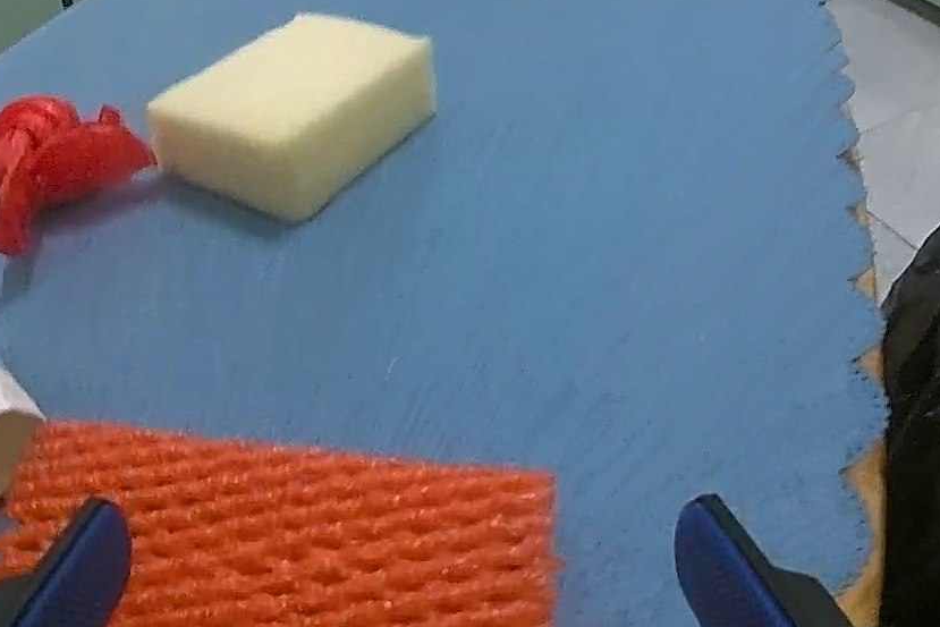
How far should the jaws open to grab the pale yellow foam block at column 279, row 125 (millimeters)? 105
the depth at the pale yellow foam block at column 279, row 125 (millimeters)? 218
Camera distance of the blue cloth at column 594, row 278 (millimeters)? 200
